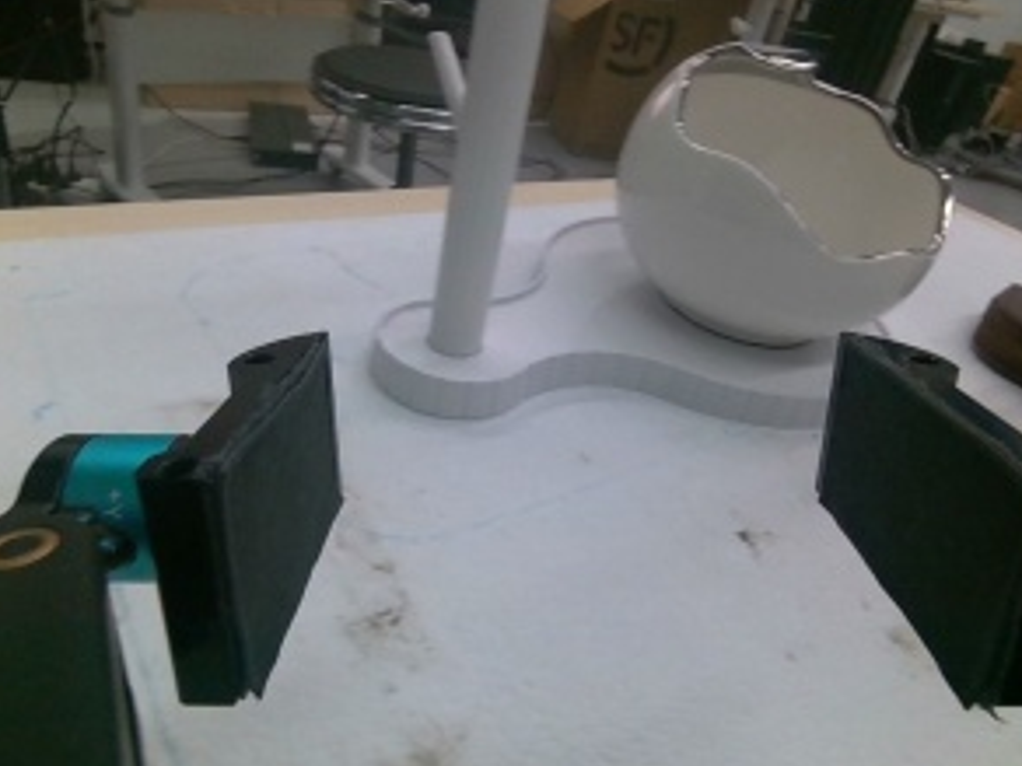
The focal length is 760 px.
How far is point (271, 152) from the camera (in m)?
2.089
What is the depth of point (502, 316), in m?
0.306
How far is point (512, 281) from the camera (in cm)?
33.4
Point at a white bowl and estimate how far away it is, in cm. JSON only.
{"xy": [785, 211], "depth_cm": 26.5}
